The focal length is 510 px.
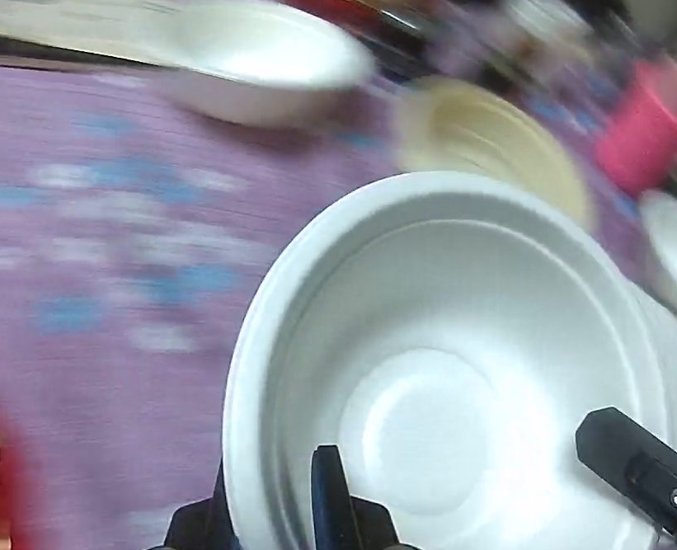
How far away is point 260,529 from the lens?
3.46 inches

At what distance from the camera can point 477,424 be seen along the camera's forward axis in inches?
6.04

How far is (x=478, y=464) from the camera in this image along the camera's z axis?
0.148m

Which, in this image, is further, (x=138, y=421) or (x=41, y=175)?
(x=41, y=175)

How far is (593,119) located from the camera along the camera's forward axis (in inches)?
20.84

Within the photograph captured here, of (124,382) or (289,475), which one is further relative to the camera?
(124,382)

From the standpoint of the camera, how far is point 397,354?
0.501ft

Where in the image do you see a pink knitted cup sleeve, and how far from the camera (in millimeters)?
[657, 134], 398 millimeters

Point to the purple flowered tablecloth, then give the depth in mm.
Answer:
(55, 200), 246 mm

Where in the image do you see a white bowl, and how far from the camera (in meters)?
(261, 60), 0.369 meters

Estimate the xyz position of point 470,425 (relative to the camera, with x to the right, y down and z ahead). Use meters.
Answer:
(0.043, 0.046, 0.153)

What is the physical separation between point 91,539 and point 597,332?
0.644ft

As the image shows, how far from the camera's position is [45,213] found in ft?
0.783

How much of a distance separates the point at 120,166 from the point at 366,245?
204 millimetres

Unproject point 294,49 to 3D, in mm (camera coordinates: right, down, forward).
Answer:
(-30, -175, 366)

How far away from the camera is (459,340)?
6.29 inches

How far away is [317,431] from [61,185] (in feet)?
0.696

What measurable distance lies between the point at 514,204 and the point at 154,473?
165mm

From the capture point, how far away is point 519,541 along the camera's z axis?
0.136 metres

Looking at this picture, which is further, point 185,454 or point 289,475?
point 185,454
